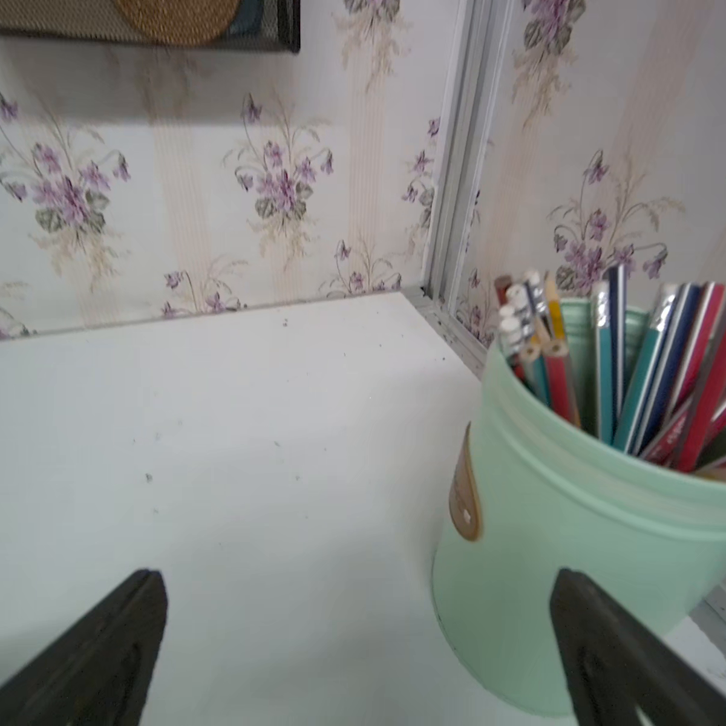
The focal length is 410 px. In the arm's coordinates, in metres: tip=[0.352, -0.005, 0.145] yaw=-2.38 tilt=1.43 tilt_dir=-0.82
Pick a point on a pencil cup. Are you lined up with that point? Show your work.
Pencil cup: at (584, 521)
Going straight down, the gripper lands: below the picture
Error right in the picture ≈ 0.075 m
Error up in the picture ≈ 0.031 m
Picture right, in the arm's axes = (cos(yaw), sin(yaw)) = (cos(-2.38), sin(-2.38)) = (-0.724, -0.690)
Picture up, in the arm's axes = (-sin(yaw), cos(yaw)) = (0.690, -0.724)
Move = error right * picture right + error up * picture up = 0.075 * (-0.724, -0.690) + 0.031 * (0.690, -0.724) = (-0.033, -0.074) m
Target = tip + move = (0.352, -0.005) + (-0.033, -0.074) = (0.319, -0.079) m
Distance to move = sqrt((-0.033)^2 + (-0.074)^2) = 0.081 m
Lined up (within 0.02 m)? 0.081 >= 0.02, so no
